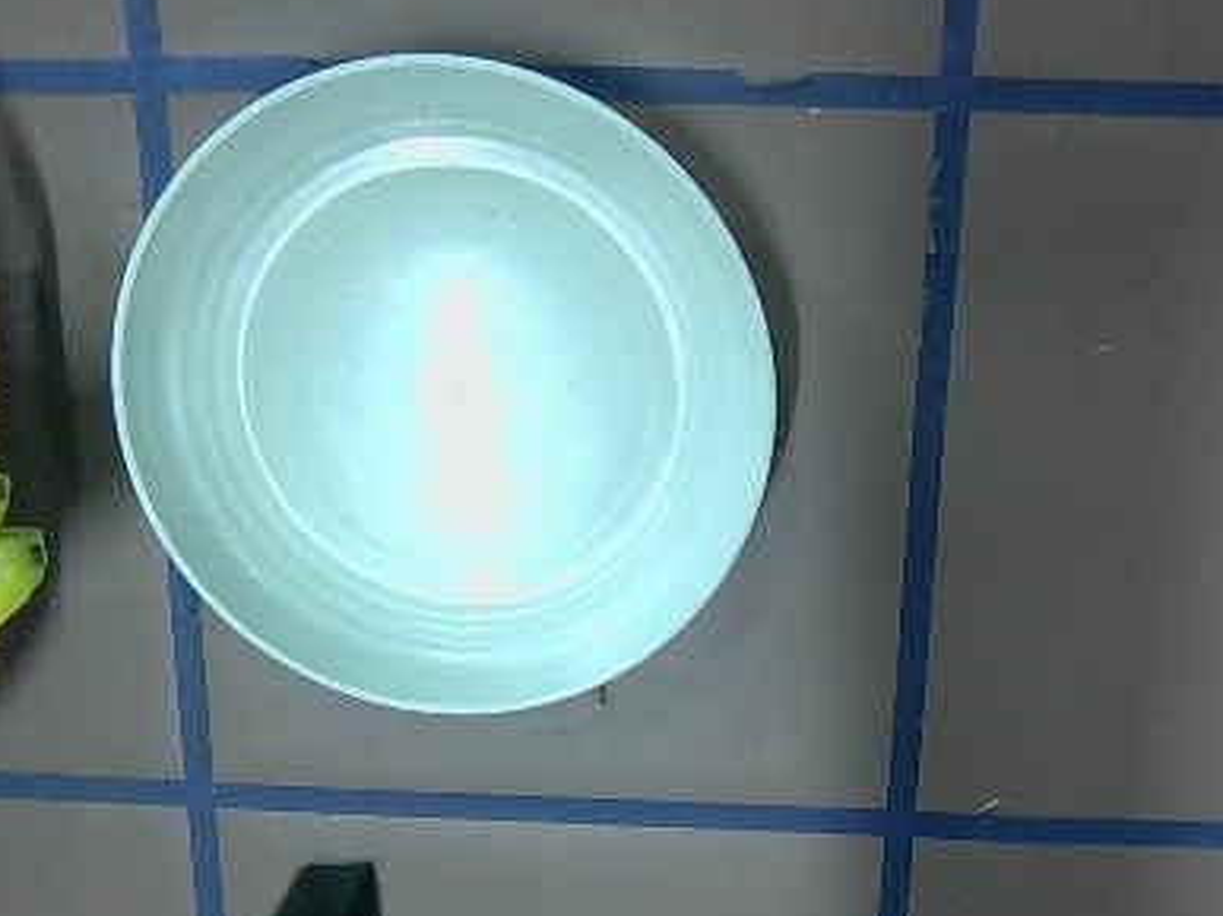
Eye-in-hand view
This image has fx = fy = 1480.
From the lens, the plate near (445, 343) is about 45.3 cm away.
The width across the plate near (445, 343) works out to 19.6 cm.
